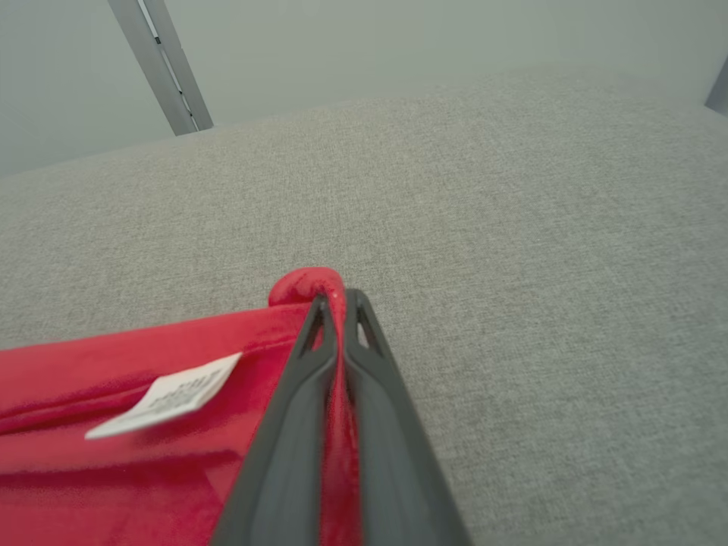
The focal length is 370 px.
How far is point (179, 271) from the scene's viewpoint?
191 millimetres

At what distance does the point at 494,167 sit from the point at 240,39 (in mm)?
521

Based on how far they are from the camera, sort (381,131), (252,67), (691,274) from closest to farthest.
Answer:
(691,274)
(381,131)
(252,67)

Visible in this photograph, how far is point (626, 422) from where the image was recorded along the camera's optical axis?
13.2cm

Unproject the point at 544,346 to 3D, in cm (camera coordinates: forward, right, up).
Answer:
(15.1, 6.9, -2.9)

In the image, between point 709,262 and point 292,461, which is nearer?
point 292,461

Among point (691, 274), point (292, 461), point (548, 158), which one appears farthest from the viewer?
point (548, 158)

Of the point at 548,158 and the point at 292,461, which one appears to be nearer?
the point at 292,461

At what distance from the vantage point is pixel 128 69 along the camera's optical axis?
21.73 inches

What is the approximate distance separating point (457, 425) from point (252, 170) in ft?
0.684

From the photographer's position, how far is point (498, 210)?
20.5cm

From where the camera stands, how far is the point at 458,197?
0.705 feet

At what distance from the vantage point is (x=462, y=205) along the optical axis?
21.0 cm

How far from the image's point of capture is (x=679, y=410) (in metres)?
0.134

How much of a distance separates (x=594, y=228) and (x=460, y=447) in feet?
0.425

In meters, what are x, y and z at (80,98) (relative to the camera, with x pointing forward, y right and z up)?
(0.566, -0.469, 0.292)

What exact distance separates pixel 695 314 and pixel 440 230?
0.108 metres

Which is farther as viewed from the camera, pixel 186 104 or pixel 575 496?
pixel 186 104

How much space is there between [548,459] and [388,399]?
0.290 feet

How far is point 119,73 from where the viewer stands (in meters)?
0.554

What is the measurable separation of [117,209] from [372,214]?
0.585ft

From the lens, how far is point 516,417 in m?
0.135

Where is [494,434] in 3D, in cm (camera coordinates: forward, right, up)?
(13.2, 4.4, -5.5)
